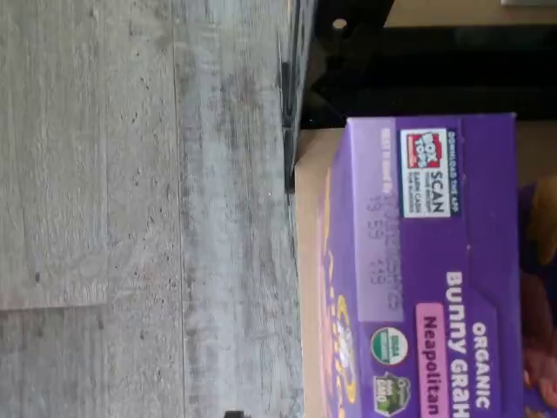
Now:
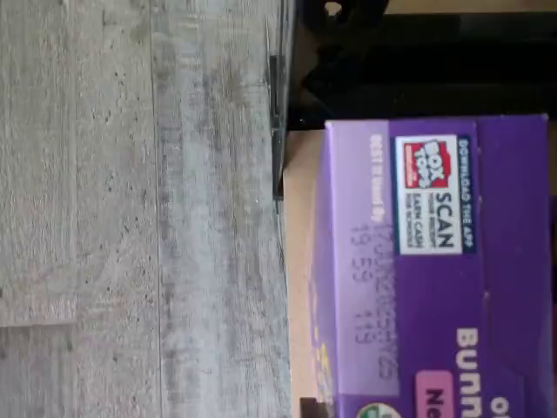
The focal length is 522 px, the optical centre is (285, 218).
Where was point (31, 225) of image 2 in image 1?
[66, 216]
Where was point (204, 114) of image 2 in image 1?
[222, 115]
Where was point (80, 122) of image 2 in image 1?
[109, 123]
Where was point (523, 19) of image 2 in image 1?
[506, 30]
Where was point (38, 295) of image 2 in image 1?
[72, 279]
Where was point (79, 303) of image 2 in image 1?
[109, 286]
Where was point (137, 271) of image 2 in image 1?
[162, 257]
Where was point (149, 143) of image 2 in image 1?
[172, 141]
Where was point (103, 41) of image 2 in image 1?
[130, 49]
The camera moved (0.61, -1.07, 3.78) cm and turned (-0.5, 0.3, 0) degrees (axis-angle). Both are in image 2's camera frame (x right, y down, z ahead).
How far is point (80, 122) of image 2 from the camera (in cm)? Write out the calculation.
In image 1: (109, 123)
Lens distortion: small
Corrected for the turn = (109, 123) rotated by (0.5, -0.3, 0) degrees = (106, 118)
Parallax in x = 106 - 80 = 26 px
Pixels from centre = 106 - 285 = -179 px
Depth = (focal length × move right - pixels from centre × move ahead) / parallax = (522 × 0.61 - (-179) × 3.78) / 26 = (318.42 - (-676.62)) / 26 = 995.04 / 26 = 38.3 cm
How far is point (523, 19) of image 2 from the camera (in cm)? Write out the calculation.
In image 1: (506, 30)
Lens distortion: small
Corrected for the turn = (506, 30) rotated by (0.5, -0.3, 0) degrees = (503, 25)
Parallax in x = 503 - 523 = -20 px
Pixels from centre = 503 - 285 = 218 px
Depth = (focal length × move right - pixels from centre × move ahead) / parallax = (522 × 0.61 - 218 × 3.78) / (-20) = (318.42 - 824.04) / (-20) = -505.62 / (-20) = 25.3 cm
